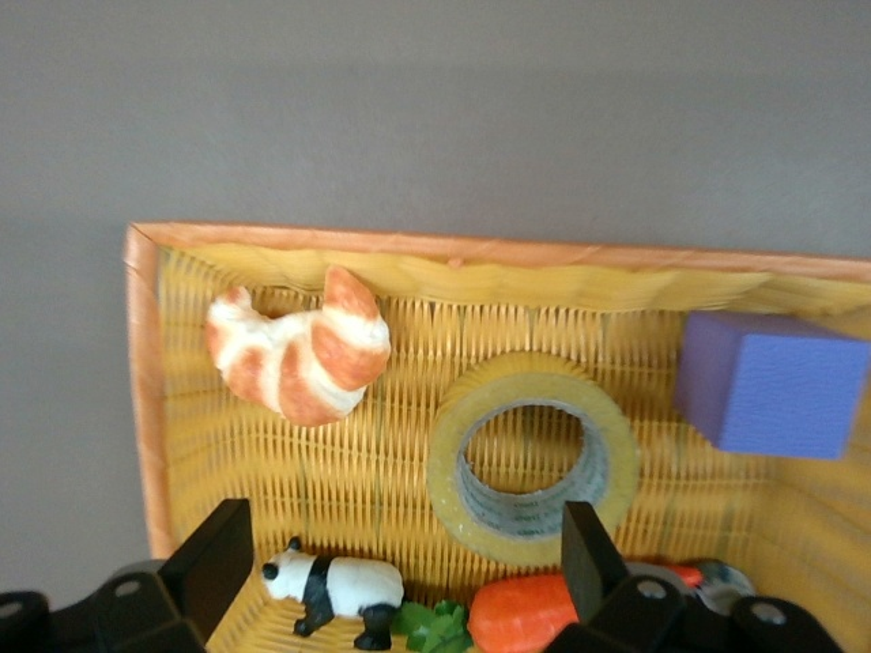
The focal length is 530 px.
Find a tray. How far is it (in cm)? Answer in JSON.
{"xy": [451, 252], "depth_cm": 25.3}
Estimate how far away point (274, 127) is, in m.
0.303
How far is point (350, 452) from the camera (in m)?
0.332
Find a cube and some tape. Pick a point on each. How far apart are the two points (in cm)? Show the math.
Cube: pixel (773, 384), depth ~ 25.0 cm
Tape: pixel (451, 470), depth ~ 28.1 cm
Offset across the image ~ 16.1 cm
Depth offset = 28.1 - 25.0 = 3.1 cm
Total distance = sqrt(offset across the image**2 + depth offset**2) = sqrt(16.1**2 + 3.1**2) = 16.4 cm
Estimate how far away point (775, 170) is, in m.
0.295
